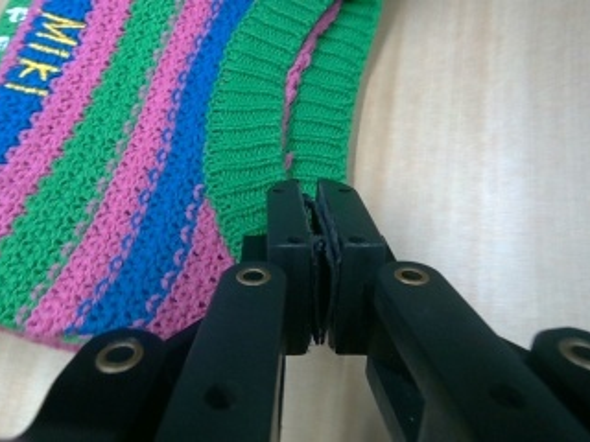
Looking at this photo, what's the depth of pixel (397,58)? Give it in centimeters. Number only.
Answer: 13.4
Say the depth of pixel (380,120). Give it in centimeters. Number only.
Answer: 12.6
Verify: pixel (301,120) has smaller depth from the camera than pixel (507,26).
Answer: yes
How far from the camera would you say pixel (471,417) is? Give it in centimeters. Number only.
Answer: 4.7
What's the distance between pixel (56,354) and pixel (8,137)? Give it in centimeters. Number only.
Answer: 6.3
How far into the scene is pixel (56,354), counting from the camera? Give it in centimeters. Number only.
Answer: 11.2
How far is pixel (8,137) from where the picture was taken? Give it in centimeters. Number only.
Answer: 10.7
Tell me how far it is between pixel (301,120) and pixel (397,58). Give it in centimeters. Number only.
Answer: 4.8
